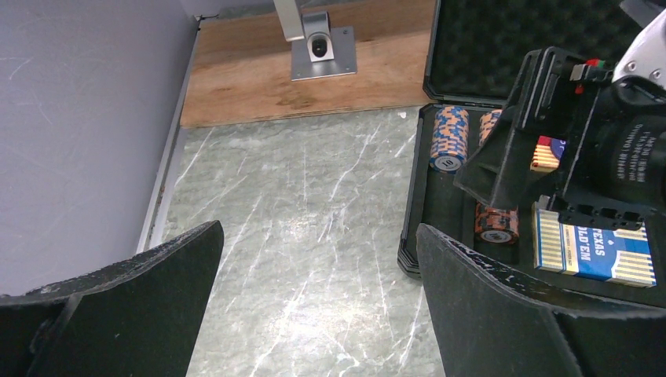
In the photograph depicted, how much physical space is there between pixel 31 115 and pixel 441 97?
45.1 cm

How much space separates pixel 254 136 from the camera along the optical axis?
49.8cm

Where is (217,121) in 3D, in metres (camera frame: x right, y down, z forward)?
(-0.171, -0.103, 0.505)

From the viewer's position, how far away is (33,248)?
343 mm

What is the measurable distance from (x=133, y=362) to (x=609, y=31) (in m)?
0.50

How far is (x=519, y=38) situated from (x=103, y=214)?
550 mm

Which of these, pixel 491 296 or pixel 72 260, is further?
pixel 72 260

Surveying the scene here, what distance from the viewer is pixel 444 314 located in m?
0.11

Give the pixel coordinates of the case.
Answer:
(412, 236)

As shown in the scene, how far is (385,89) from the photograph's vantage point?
0.48 meters

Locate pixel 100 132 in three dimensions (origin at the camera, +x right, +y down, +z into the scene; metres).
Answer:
(-0.295, -0.074, 0.428)

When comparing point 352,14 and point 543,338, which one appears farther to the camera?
point 352,14

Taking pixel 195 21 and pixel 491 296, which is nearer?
pixel 491 296

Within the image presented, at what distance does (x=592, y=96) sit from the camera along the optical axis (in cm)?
19.2

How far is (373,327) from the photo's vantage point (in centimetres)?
36.6

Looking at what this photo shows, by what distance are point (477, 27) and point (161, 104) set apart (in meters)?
0.47

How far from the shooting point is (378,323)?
36.7 cm

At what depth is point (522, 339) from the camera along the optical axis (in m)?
0.07
